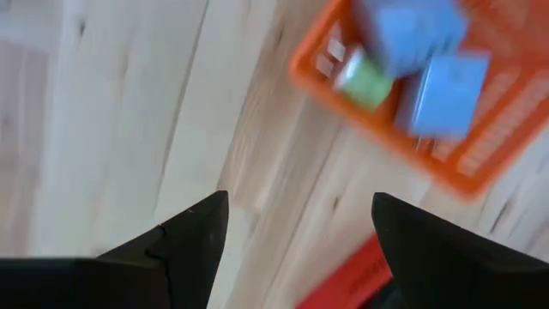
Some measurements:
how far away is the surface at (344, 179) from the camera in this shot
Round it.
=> 24 centimetres.
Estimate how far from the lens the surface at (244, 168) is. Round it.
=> 23 centimetres.
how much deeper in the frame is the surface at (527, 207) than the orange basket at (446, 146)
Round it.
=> 4 centimetres.
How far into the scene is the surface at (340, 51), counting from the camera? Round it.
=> 20 centimetres.
